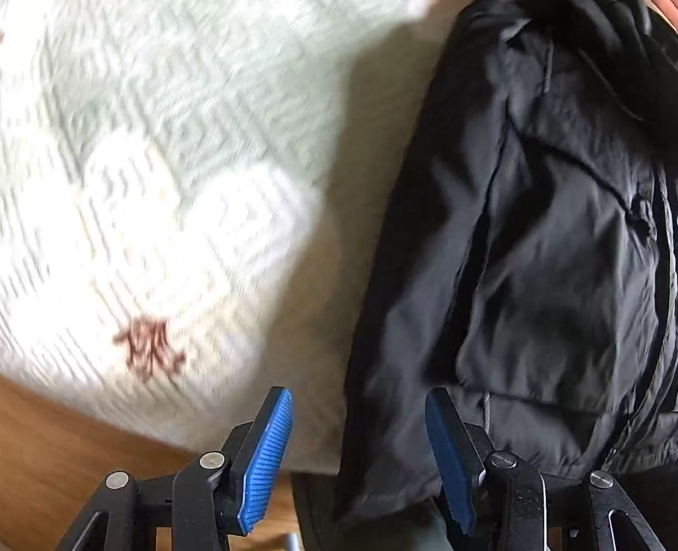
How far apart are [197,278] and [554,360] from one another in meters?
0.20

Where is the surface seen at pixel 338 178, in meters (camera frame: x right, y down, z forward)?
(-0.001, -0.049, 0.166)

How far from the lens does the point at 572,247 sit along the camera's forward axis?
0.17 meters

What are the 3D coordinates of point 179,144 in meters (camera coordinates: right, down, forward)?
(-0.081, -0.068, 0.149)

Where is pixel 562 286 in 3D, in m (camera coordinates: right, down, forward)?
(0.129, 0.004, 0.165)

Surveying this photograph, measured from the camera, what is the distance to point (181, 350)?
0.493ft

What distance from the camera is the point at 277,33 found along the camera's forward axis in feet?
0.53

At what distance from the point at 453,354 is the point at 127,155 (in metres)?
0.20

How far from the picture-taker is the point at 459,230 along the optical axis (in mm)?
150

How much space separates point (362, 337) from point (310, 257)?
46mm

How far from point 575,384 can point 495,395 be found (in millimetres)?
61

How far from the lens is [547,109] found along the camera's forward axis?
17.3 cm

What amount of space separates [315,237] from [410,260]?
4.7 centimetres

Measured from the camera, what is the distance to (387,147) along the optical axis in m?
0.17

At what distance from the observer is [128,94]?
14.2 cm

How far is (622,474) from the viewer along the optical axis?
0.676 ft

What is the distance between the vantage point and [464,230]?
15.1cm

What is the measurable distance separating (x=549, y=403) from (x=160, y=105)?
28.7 centimetres

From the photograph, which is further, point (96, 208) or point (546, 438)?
point (546, 438)
